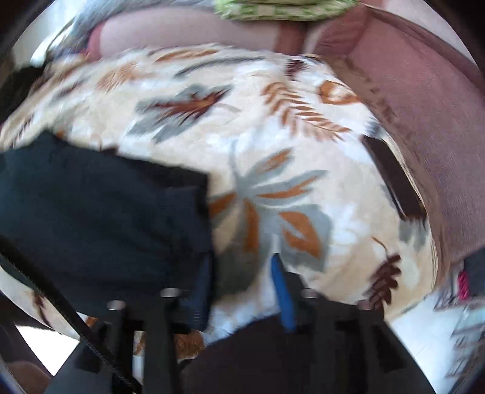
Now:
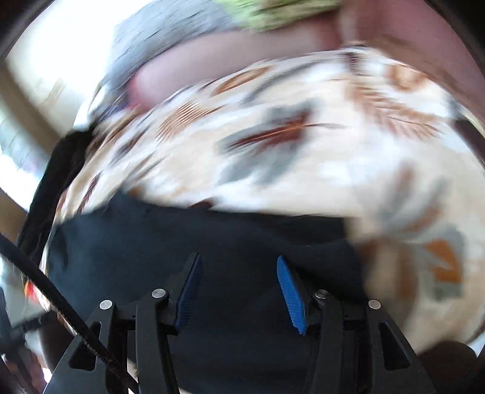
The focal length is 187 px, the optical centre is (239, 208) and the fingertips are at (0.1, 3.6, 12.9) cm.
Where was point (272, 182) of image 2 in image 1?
[167, 140]
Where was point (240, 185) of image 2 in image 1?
[141, 139]
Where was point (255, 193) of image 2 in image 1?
[150, 146]
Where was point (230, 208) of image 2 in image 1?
[128, 155]
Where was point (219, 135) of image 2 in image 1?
[143, 97]
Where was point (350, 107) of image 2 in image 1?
[263, 100]
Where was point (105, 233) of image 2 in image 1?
[26, 166]
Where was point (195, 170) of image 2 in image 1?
[114, 121]
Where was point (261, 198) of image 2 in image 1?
[153, 150]
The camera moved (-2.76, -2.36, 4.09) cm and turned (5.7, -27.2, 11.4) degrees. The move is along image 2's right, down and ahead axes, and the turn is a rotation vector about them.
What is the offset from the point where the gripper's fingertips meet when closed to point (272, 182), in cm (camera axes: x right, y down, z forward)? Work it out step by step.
Same point in image 1: (167, 140)
Lens distortion: too large to triangulate
Depth ≈ 17.4 cm
Right of the camera ≈ 3.2 cm
Down from the camera ≈ -2.5 cm
Offset = (right, down, depth) - fingertips = (3.2, -2.5, 17.4) - (0.1, 3.6, 12.9) = (3.1, -6.1, 4.5) cm
Is that point where the fingertips would close? no
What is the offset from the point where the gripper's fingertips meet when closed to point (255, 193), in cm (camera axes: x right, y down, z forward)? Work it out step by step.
Same point in image 1: (150, 146)
Lens distortion: too large to triangulate
Depth ≈ 17.5 cm
Right of the camera = (x - centre x) × depth / focal length = (255 - 239) × 17.5 / 187 = 1.5 cm
Down from the camera = (y - centre y) × depth / focal length = (193 - 208) × 17.5 / 187 = -1.4 cm
Offset = (right, down, depth) - fingertips = (1.5, -1.4, 17.5) - (0.1, 3.6, 12.9) = (1.4, -5.0, 4.6) cm
Is that point where the fingertips would close? no
